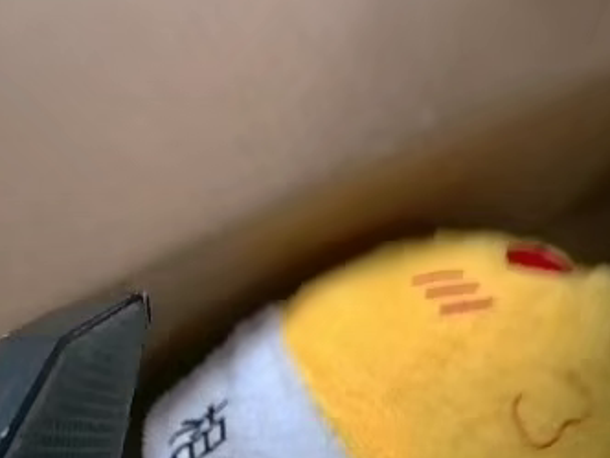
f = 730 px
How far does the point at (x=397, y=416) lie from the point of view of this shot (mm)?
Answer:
108 millimeters
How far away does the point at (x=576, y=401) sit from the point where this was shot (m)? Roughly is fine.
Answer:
0.10 meters
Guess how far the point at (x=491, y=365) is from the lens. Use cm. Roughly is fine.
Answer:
11 centimeters
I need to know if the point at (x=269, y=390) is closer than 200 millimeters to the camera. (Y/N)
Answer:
Y
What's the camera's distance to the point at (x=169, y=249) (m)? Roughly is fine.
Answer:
0.13 meters
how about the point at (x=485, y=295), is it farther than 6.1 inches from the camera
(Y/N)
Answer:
N
